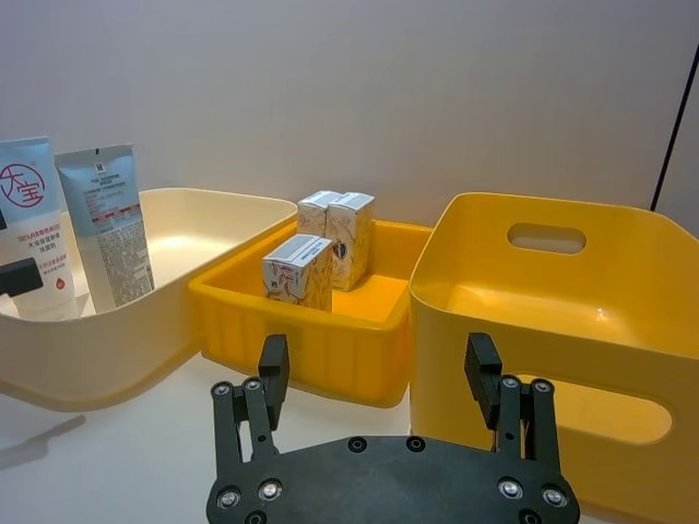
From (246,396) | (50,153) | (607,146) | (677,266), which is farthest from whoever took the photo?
(607,146)

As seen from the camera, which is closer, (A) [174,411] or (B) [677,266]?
(A) [174,411]

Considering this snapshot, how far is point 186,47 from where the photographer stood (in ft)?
1.797

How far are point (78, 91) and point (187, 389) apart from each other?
54.1 cm

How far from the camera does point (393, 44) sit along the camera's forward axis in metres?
0.459

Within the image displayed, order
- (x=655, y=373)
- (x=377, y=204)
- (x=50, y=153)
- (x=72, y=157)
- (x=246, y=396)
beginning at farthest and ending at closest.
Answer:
(x=377, y=204), (x=50, y=153), (x=72, y=157), (x=655, y=373), (x=246, y=396)

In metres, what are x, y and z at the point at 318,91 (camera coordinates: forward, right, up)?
(0.507, -0.039, 0.202)

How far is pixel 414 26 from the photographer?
44.5 cm

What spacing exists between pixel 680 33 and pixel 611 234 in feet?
0.611

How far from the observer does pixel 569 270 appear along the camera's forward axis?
46.9cm

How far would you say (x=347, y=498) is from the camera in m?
0.106

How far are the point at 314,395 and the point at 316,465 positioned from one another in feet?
0.755

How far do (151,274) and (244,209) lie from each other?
227 millimetres

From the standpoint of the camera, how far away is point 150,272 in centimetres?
38.6

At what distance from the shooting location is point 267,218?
1.929ft

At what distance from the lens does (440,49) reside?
0.444 m

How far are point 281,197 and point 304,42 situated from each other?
192 mm

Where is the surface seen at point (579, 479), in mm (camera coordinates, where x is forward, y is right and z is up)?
(239, 128, -123)

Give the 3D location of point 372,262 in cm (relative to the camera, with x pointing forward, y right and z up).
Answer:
(53.6, 2.7, -0.1)

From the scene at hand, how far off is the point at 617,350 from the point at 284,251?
0.748 feet

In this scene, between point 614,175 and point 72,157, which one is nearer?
point 72,157

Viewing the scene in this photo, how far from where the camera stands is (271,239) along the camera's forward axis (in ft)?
1.499
